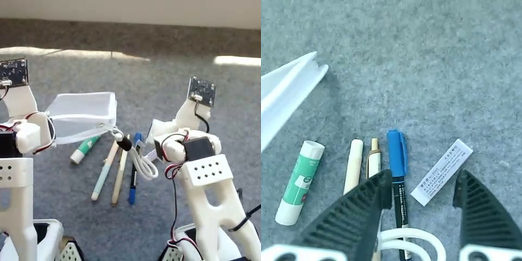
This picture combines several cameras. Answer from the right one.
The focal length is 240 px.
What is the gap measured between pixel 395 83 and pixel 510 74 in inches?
3.83

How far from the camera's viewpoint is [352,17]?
247mm

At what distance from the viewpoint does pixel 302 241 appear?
81mm

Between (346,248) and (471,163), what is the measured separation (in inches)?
5.50

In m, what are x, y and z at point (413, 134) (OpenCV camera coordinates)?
(0.019, 0.003, 0.215)

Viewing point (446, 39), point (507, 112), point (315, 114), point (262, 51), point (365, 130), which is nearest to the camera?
point (507, 112)

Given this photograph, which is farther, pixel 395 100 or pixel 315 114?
pixel 315 114

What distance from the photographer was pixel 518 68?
188 mm

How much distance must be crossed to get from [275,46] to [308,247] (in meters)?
0.256

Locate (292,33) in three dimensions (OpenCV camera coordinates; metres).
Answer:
(-0.106, -0.104, 0.272)

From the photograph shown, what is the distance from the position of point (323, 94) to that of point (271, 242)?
0.160m

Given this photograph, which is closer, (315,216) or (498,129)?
(498,129)

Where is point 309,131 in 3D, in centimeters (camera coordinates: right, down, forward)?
(-8.2, 0.1, 25.4)

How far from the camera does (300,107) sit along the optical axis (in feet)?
0.853

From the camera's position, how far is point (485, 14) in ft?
0.660

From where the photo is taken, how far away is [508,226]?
0.085 m

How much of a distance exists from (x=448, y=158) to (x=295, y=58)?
0.192 metres

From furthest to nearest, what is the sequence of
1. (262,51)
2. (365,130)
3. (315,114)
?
(262,51), (315,114), (365,130)

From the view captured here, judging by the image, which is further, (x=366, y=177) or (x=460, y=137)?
(x=366, y=177)

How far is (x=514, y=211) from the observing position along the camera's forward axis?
7.18 inches

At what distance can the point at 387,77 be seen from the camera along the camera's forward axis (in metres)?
0.228

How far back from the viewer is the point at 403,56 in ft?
0.737
